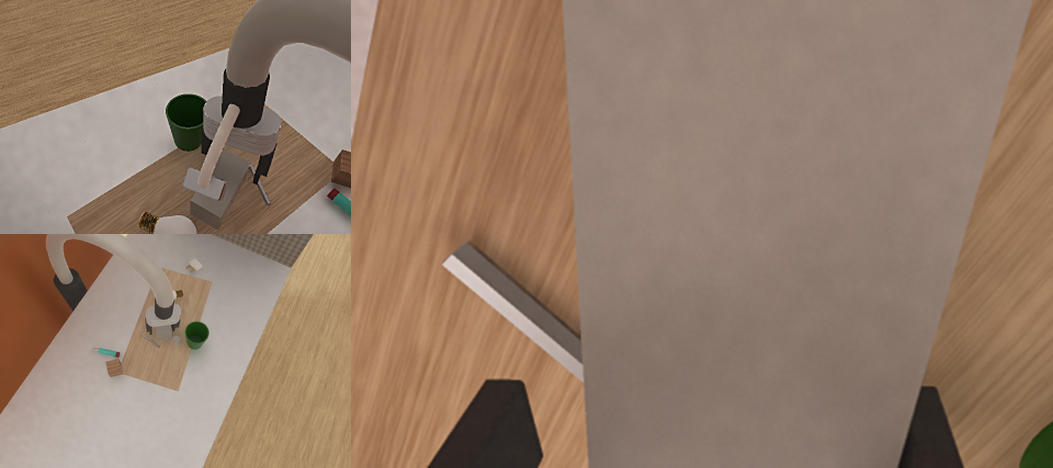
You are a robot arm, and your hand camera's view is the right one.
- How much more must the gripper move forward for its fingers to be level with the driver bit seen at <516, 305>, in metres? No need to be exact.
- ~0.03 metres
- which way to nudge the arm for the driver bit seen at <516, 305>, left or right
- Left
